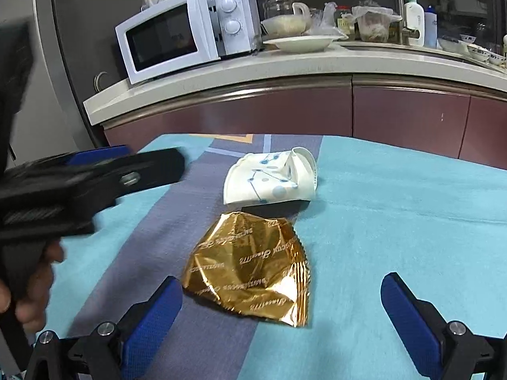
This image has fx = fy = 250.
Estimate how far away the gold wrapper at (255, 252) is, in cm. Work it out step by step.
Physical size ≈ 6.3 cm
Opposite edges: (241, 314), (263, 218)
Size in pixels = √((263 - 241)² + (314 - 218)²) = 98 px
Depth = focal length × physical size / size in pixels = 250 × 6.3 / 98 = 16.1 cm
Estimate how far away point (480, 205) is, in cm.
17.7
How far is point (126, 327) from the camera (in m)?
0.07
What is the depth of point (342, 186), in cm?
22.4
